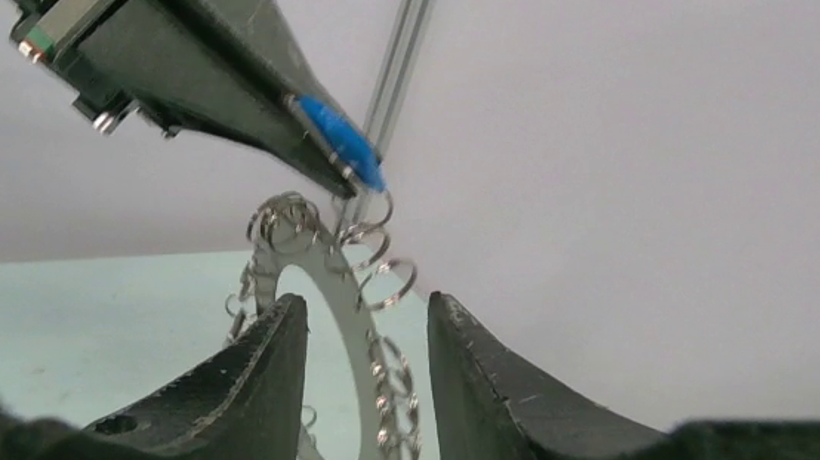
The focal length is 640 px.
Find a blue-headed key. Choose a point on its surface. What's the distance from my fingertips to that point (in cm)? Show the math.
Where the fingertips would meet: pixel (367, 306), depth ≈ 14.9 cm
Blue-headed key: pixel (348, 142), depth ≈ 17.1 cm
Forward = object depth - fingertip depth = 17.1 - 14.9 = 2.2 cm
Right of the fingertips ≈ -0.5 cm
Down from the fingertips ≈ -4.1 cm
Straight-line distance = √(forward² + right² + down²) = √(2.2² + (-0.5)² + (-4.1)²) = 4.7 cm
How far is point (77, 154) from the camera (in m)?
0.723
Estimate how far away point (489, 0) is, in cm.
76.8
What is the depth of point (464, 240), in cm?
80.7
